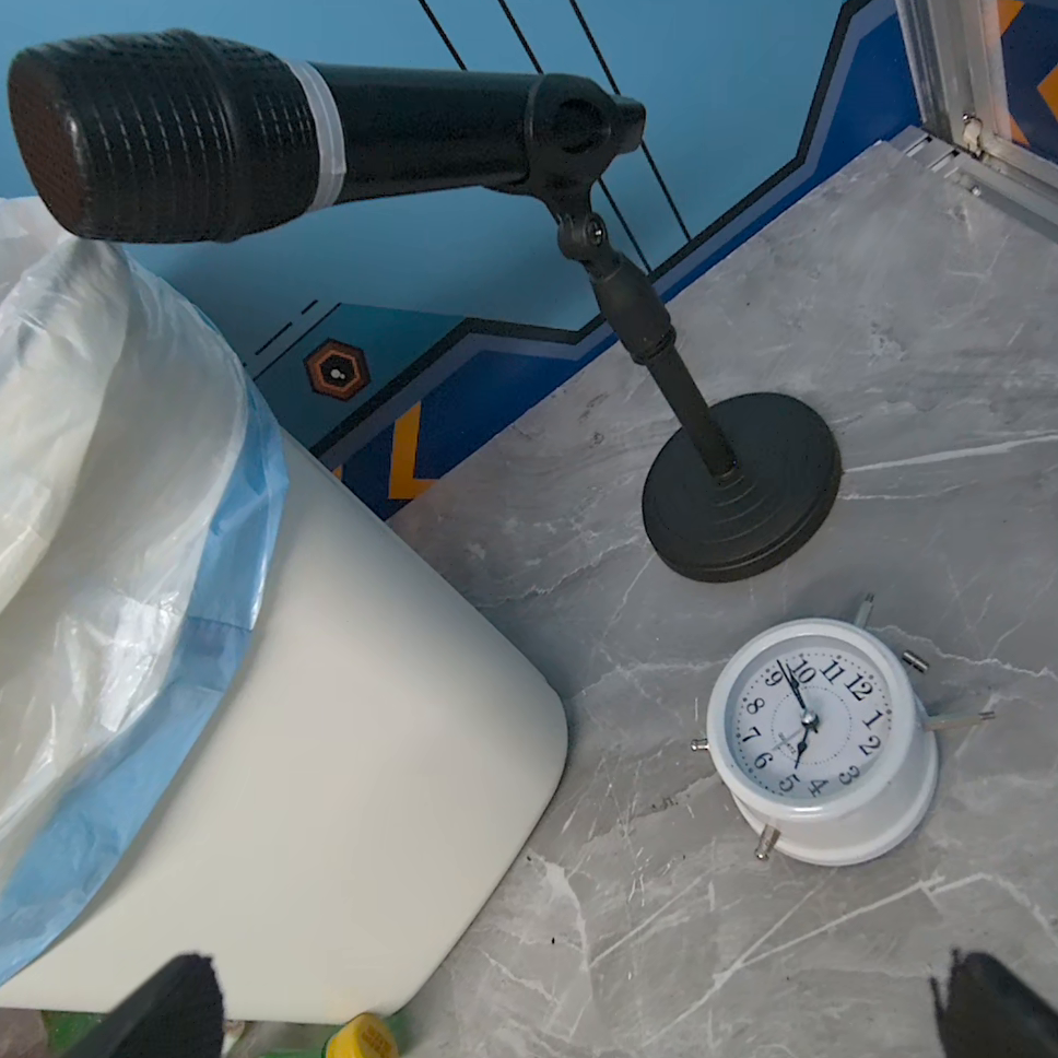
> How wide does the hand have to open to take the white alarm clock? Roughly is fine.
The estimated width of the white alarm clock is 77 millimetres.
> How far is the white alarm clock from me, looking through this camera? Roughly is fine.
The estimated depth of the white alarm clock from the camera is 292 millimetres.
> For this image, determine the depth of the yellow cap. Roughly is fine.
The yellow cap lies at roughly 328 millimetres from the camera.
